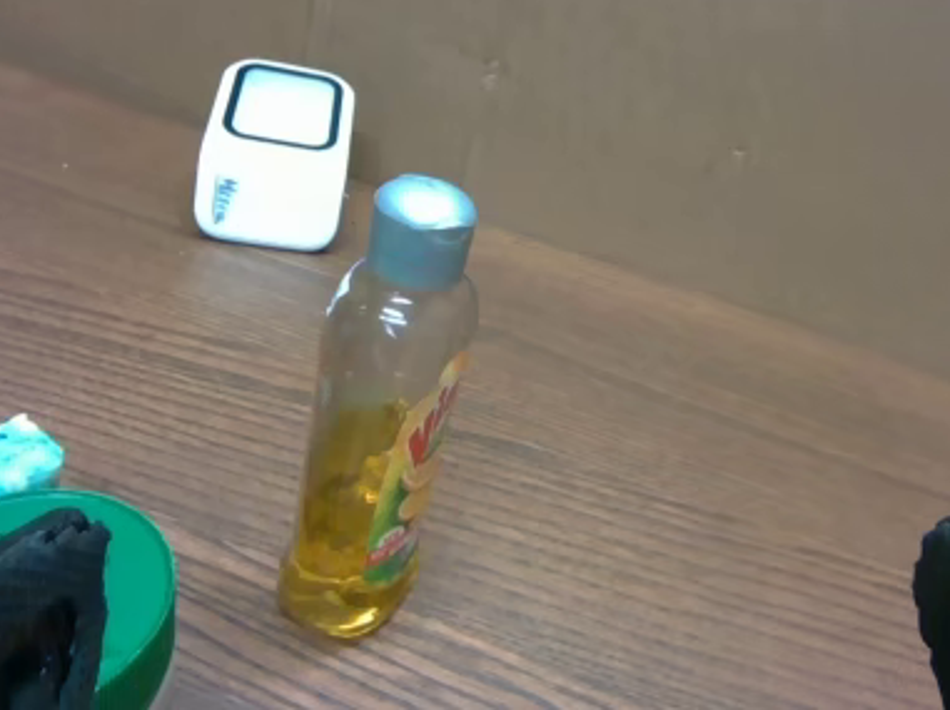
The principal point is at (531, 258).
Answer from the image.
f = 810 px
Query: What is the position of the bottle relative to the gripper's fingertip point, as x, y, z in mm with camera axes x right, y down, z forward?
Result: (-38, -19, 144)
Query: Quick one: the green-lidded jar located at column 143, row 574 relative to the gripper fingertips, in mm, axes x right, y down, z forward?
Result: (-93, 42, 99)
